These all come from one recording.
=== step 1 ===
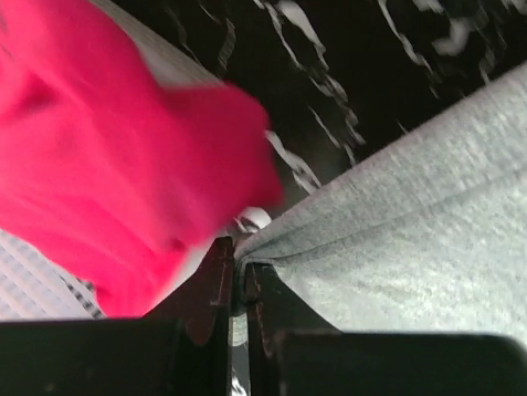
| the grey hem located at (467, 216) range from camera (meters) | 0.16 |
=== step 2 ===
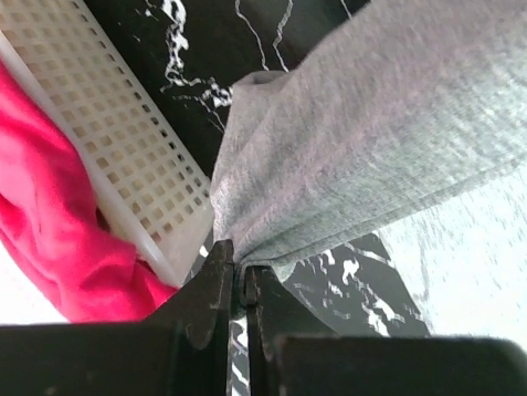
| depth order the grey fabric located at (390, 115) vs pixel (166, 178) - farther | pixel (166, 178) |
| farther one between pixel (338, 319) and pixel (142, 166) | pixel (142, 166) |
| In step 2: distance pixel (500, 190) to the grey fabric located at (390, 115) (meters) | 0.11 |
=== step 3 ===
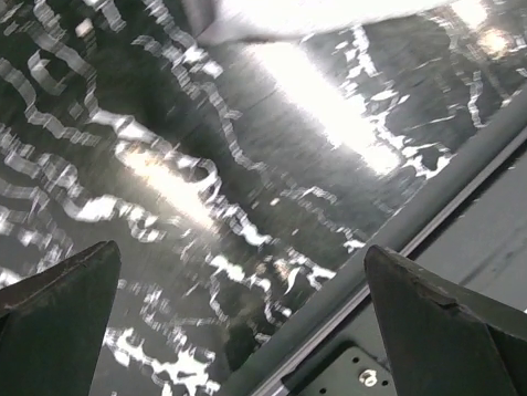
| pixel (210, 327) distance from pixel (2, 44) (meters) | 0.25 |
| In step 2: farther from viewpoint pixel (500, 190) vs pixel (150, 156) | pixel (150, 156) |
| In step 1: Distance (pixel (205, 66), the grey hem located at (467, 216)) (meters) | 0.17 |
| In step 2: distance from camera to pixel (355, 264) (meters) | 0.30 |
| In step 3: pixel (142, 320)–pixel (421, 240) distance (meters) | 0.24 |
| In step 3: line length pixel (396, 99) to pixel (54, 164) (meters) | 0.25 |
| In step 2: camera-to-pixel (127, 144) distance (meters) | 0.26 |
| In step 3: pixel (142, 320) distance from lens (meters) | 0.34 |
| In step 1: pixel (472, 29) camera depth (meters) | 0.20 |
